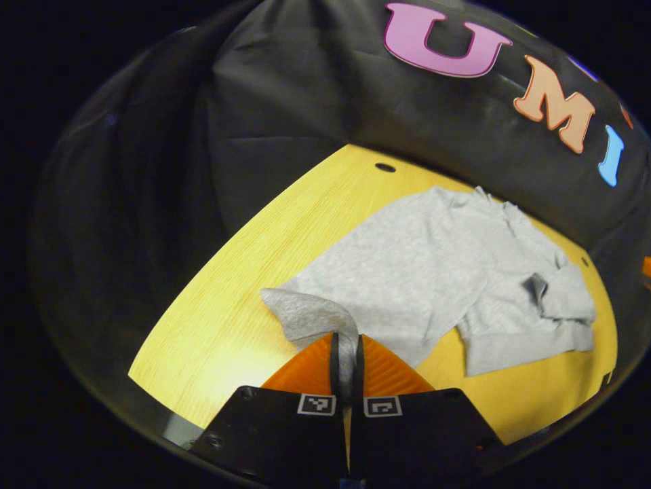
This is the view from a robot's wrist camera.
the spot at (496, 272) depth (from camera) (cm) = 24
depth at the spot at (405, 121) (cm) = 47
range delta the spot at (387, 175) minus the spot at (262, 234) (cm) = 19
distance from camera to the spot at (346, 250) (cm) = 25
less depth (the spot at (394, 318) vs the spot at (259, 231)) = spot at (394, 318)
